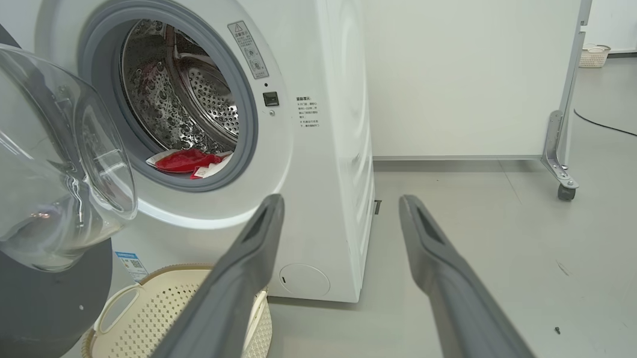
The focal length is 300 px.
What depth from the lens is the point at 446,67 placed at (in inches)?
35.68

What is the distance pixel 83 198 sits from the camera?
34.6 centimetres

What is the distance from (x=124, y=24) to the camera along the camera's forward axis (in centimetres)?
48.2

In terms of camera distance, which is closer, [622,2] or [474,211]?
[474,211]

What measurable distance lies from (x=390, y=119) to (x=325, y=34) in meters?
0.665

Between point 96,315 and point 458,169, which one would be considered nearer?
point 96,315

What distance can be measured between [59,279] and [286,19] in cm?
41.3

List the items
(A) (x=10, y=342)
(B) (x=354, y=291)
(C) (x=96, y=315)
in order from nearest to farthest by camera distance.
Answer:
(A) (x=10, y=342) → (C) (x=96, y=315) → (B) (x=354, y=291)

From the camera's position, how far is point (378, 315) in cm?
62.0

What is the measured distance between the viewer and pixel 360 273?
62.5cm

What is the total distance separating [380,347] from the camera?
0.555 m

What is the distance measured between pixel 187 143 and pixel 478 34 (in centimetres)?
83.3

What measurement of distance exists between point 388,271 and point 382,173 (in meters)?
0.519

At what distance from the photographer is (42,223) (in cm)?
31.1

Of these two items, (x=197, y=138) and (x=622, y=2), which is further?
(x=622, y=2)

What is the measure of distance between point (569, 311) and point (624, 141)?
1.010 m

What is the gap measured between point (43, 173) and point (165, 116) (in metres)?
0.424

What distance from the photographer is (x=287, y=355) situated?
1.856ft

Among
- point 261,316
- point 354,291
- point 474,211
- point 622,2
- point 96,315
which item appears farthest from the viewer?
point 622,2

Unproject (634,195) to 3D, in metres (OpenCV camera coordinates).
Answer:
(0.952, 0.048, 0.835)

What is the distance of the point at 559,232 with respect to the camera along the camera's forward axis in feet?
2.487

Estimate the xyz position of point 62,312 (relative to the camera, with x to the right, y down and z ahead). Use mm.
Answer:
(-284, 148, 322)

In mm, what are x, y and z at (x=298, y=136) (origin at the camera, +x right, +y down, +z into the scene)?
(-32, -65, 460)
